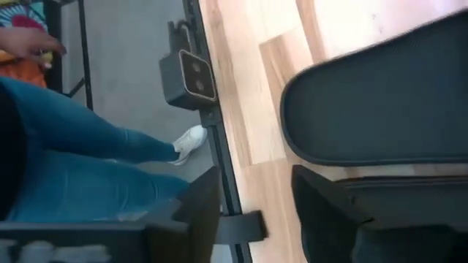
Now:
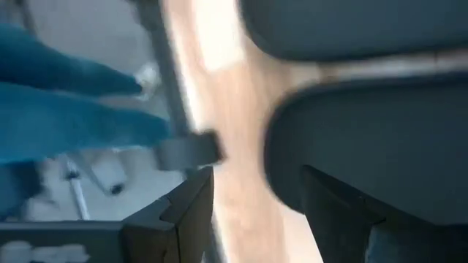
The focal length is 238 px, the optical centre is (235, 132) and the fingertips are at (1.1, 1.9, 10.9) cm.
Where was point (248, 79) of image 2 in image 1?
[287, 172]
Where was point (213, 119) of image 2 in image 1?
[259, 202]
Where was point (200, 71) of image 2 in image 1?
[248, 165]
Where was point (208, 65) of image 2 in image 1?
[254, 161]
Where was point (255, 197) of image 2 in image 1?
out of view
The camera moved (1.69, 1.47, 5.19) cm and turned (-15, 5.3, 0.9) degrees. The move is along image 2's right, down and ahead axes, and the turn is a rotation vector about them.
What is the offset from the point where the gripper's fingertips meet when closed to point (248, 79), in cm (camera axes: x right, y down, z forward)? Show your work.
Same point in image 1: (287, 172)
Lens distortion: small
Without the rotation = (287, 172) rotated by (15, -5.3, -0.9) degrees = (264, 108)
Disparity in y = 108 - 79 = 29 px
Pixels from centre = 108 - 132 = -24 px
Depth = (focal length × move down - pixels from centre × move ahead) / disparity = (238 × 1.47 - (-24) × 5.19) / 29 = (349.86 - (-124.56)) / 29 = 474.42 / 29 = 16.4 cm
Right of the camera = (x - centre x) × depth / focal length = (248 - 235) × 16.4 / 238 = 0.9 cm
Down from the camera = (y - centre y) × depth / focal length = (79 - 132) × 16.4 / 238 = -3.7 cm
Offset = (right, down, depth) - fingertips = (0.9, -3.7, 16.4) - (1.1, 1.9, 10.9) = (-0.2, -5.6, 5.5) cm
If I closed now, would that point be between the fingertips? no
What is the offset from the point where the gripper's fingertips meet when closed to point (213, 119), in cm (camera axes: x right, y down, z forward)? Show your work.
Same point in image 1: (259, 202)
Lens distortion: small
Without the rotation = (259, 202) rotated by (15, -5.3, -0.9) degrees = (237, 137)
Disparity in x = 237 - 213 = 24 px
Pixels from centre = 237 - 235 = 2 px
Depth = (focal length × move right - pixels from centre × move ahead) / disparity = (238 × 1.69 - 2 × 5.19) / 24 = (402.22 - 10.38) / 24 = 391.84 / 24 = 16.3 cm
Right of the camera = (x - centre x) × depth / focal length = (213 - 235) × 16.3 / 238 = -1.5 cm
Down from the camera = (y - centre y) × depth / focal length = (119 - 132) × 16.3 / 238 = -0.9 cm
Offset = (right, down, depth) - fingertips = (-1.5, -0.9, 16.3) - (1.1, 1.9, 10.9) = (-2.6, -2.8, 5.4) cm
If I closed now, would that point be between the fingertips? no
